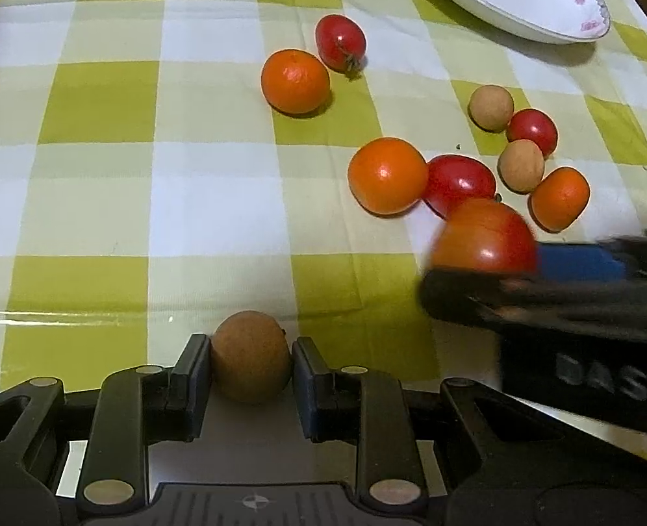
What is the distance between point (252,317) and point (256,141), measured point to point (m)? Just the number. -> 0.10
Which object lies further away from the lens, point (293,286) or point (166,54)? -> point (166,54)
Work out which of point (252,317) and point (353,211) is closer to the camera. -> point (252,317)
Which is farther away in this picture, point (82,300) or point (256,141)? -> point (256,141)
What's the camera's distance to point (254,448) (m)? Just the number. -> 0.16
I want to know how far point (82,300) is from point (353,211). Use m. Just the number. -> 0.12
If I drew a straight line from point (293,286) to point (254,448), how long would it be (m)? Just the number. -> 0.07
